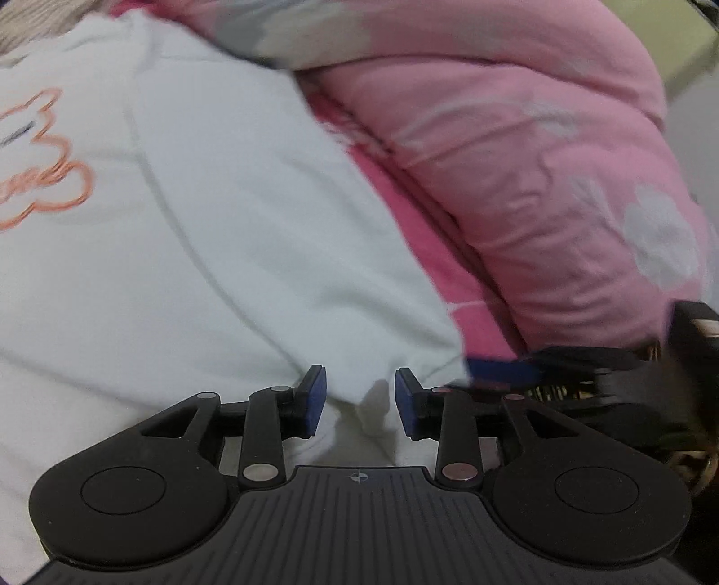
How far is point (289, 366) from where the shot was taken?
0.17 meters

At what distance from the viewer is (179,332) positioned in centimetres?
14.4

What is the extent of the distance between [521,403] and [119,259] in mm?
187

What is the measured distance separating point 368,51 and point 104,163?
22.8cm

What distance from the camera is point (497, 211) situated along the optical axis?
0.26 metres

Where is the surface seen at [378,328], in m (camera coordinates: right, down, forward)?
(0.010, 0.021, 0.211)

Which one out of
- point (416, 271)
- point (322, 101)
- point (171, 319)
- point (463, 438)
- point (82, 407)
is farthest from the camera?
point (322, 101)

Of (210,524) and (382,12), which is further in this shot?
(382,12)

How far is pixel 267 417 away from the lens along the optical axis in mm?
82

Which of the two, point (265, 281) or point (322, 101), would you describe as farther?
point (322, 101)

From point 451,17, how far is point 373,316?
0.25 m

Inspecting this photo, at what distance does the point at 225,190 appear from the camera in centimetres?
19.3

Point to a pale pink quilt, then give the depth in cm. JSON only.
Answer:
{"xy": [562, 158], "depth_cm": 22.6}

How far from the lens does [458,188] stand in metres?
0.27

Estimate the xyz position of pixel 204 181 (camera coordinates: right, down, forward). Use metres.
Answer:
(-0.100, -0.073, 0.189)

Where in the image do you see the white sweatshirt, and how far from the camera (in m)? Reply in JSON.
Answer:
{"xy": [216, 252], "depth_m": 0.173}

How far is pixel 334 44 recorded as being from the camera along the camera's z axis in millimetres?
237

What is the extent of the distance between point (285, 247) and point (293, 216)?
2.5cm

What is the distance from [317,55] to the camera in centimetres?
25.3

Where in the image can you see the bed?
(423,252)
